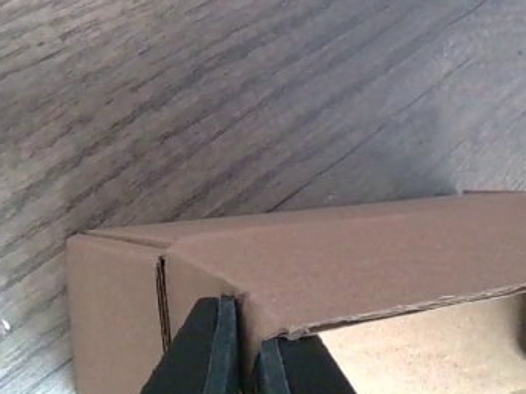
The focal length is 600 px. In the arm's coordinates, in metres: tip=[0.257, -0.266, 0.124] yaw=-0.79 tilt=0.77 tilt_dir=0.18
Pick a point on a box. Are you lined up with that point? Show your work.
Box: at (425, 295)
Spot straight below the gripper: (157, 302)
Error right in the picture ≈ 0.023 m
Error up in the picture ≈ 0.006 m
Picture right, in the arm's axes = (cos(yaw), sin(yaw)) = (cos(-0.79), sin(-0.79)) = (0.704, -0.710)
Picture up, in the arm's axes = (-sin(yaw), cos(yaw)) = (0.710, 0.704)
Move = error right · picture right + error up · picture up = 0.023 · (0.704, -0.710) + 0.006 · (0.710, 0.704) = (0.020, -0.012) m
Target = tip + move = (0.257, -0.266) + (0.020, -0.012) = (0.277, -0.278) m
Distance to move = √(0.020² + (-0.012)²) = 0.023 m
Lined up (within 0.02 m)? 0.023 ≥ 0.02, so no
